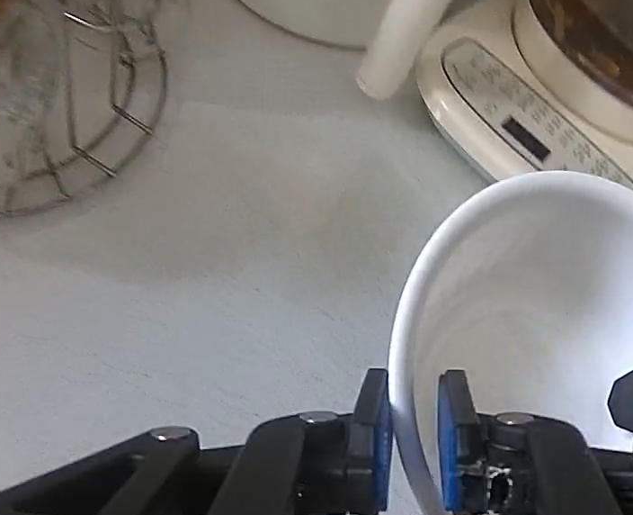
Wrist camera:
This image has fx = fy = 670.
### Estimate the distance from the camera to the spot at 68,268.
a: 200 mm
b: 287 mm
b: 287 mm

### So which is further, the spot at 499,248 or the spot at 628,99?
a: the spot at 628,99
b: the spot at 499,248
a: the spot at 628,99

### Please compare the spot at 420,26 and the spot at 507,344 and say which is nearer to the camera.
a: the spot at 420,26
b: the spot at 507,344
b: the spot at 507,344

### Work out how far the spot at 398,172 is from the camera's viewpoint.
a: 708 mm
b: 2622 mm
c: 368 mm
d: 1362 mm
c: 368 mm

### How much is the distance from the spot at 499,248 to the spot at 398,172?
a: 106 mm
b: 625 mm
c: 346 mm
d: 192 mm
d: 192 mm

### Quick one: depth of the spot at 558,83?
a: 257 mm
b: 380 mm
b: 380 mm

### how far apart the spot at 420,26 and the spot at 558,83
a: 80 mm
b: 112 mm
b: 112 mm

